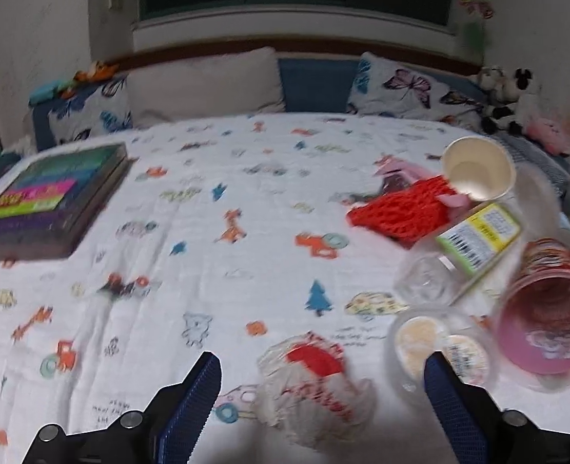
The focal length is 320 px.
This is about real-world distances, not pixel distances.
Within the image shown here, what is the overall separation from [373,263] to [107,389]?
219 millimetres

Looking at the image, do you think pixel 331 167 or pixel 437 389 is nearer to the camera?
pixel 437 389

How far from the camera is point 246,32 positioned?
1.627 metres

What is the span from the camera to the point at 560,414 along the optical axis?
0.125 m

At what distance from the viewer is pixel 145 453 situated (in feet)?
0.183

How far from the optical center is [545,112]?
3.222ft

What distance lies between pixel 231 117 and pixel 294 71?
75.2 cm

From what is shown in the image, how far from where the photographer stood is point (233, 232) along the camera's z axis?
287mm

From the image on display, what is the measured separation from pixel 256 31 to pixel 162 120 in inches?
39.60

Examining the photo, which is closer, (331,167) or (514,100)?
(331,167)

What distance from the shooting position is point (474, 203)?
223 mm

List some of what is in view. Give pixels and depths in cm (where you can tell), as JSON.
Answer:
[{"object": "crumpled white-and-red wrapper", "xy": [315, 391], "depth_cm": 12.2}, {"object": "red mesh net", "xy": [402, 216]}, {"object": "paper cup", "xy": [477, 170], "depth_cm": 26.8}, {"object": "pink cup", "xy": [551, 313], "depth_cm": 18.9}, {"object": "round lidded tub", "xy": [444, 350]}, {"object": "clear bottle", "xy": [465, 252]}]

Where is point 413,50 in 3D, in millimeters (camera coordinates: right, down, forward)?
(632, -977, 1365)

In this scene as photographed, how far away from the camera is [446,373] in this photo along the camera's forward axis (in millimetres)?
78

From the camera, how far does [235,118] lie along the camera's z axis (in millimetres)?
564

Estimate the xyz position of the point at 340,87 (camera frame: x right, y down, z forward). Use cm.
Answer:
(21.0, -59.8, 118.6)

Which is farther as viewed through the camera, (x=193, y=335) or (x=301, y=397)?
(x=193, y=335)

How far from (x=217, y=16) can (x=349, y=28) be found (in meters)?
0.795
